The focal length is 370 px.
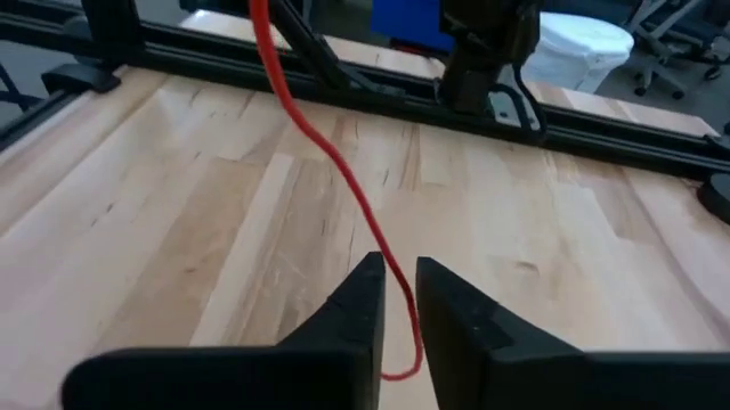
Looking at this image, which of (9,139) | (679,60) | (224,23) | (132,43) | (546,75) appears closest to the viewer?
(9,139)

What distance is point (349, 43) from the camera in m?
0.516

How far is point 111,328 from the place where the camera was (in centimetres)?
19.3

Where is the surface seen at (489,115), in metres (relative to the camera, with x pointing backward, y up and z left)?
(-0.392, 0.098, -0.131)

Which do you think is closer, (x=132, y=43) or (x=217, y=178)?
(x=217, y=178)

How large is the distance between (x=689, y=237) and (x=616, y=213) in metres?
0.067

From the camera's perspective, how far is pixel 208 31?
18.08 inches

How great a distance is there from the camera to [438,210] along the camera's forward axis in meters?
0.303

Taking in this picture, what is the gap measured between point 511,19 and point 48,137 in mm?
394

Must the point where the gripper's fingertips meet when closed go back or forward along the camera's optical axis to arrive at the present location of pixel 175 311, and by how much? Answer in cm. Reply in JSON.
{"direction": "forward", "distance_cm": 9.6}

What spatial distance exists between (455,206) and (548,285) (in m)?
0.092

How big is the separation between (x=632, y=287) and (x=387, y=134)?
0.801 ft

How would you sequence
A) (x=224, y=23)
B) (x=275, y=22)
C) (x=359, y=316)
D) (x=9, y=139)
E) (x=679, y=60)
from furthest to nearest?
(x=679, y=60), (x=224, y=23), (x=275, y=22), (x=9, y=139), (x=359, y=316)

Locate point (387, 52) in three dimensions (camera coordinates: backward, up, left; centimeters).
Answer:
(-51.6, 21.7, -2.9)

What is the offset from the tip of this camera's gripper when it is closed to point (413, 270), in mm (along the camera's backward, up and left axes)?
(-147, -25, -22)

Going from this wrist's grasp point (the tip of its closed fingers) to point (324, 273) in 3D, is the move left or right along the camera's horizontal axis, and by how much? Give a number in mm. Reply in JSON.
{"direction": "left", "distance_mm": 38}

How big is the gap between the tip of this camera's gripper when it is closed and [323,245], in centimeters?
15.3

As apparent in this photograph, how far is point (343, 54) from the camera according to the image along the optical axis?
1.595 ft

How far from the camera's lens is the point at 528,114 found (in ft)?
1.265

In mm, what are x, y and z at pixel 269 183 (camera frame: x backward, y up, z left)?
(-291, 18, 76)

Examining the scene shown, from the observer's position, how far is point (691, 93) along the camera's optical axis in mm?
2826

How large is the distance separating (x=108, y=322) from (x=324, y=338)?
7.57 inches

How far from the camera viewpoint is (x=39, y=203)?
0.241 m

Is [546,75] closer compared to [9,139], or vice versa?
[9,139]

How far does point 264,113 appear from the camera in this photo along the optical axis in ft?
1.174

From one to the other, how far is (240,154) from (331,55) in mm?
139

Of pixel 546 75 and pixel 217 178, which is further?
pixel 546 75
